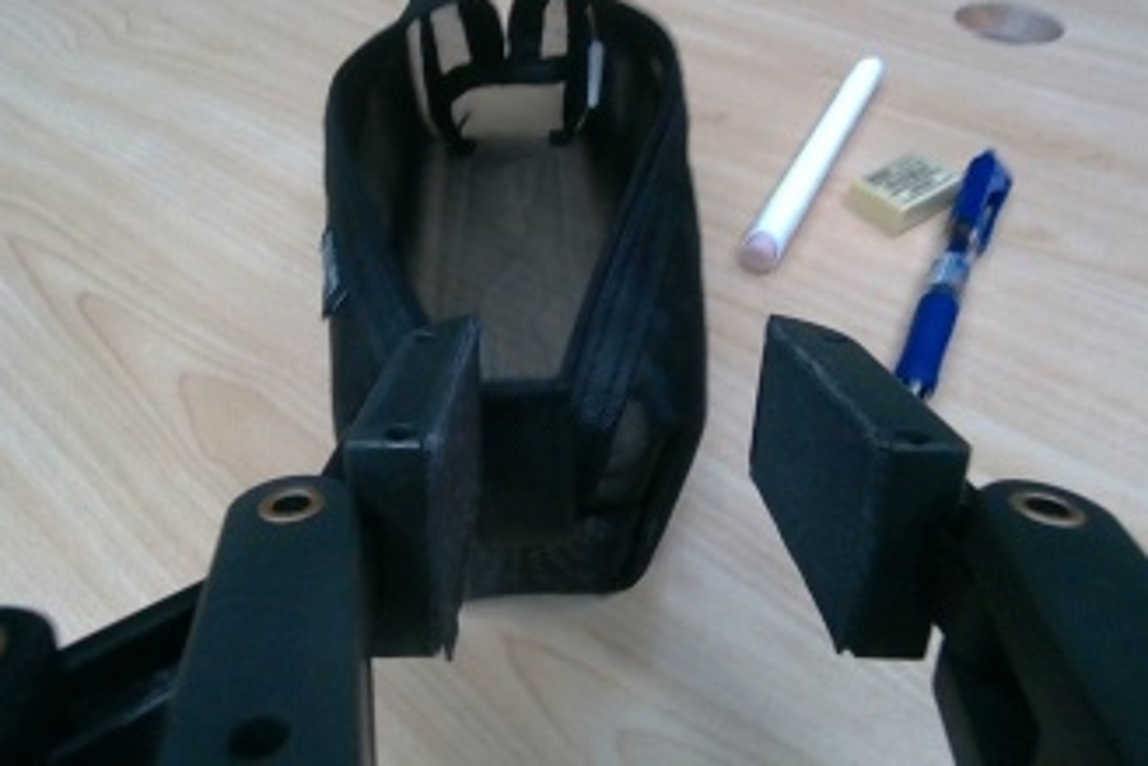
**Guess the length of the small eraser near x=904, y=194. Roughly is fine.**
4 centimeters

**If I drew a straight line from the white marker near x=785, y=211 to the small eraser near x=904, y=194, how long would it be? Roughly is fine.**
4 centimeters

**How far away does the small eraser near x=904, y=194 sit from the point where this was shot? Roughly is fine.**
26 centimeters

